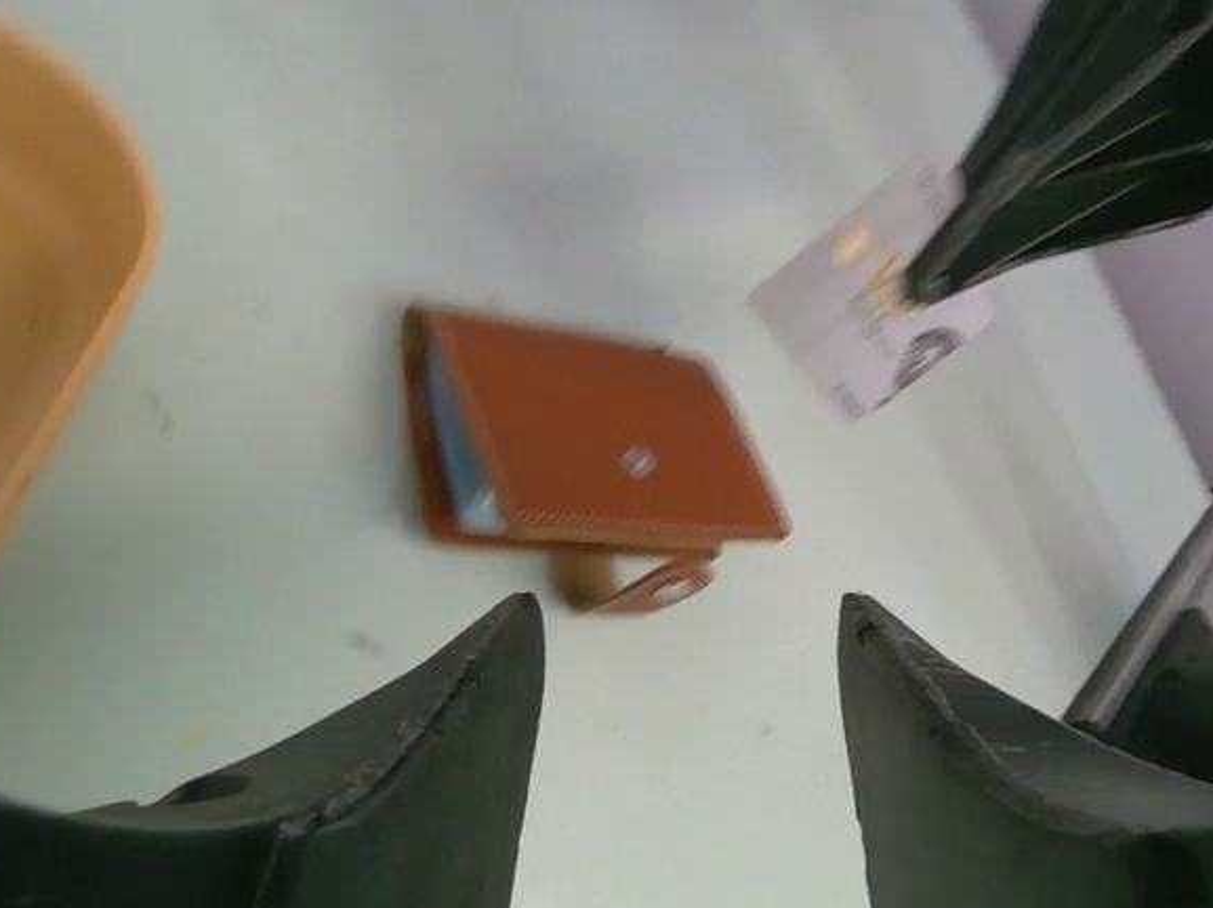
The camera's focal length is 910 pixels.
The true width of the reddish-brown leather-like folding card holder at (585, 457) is four inches.
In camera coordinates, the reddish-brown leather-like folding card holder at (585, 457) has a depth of ten inches.
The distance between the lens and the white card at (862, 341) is nine inches.
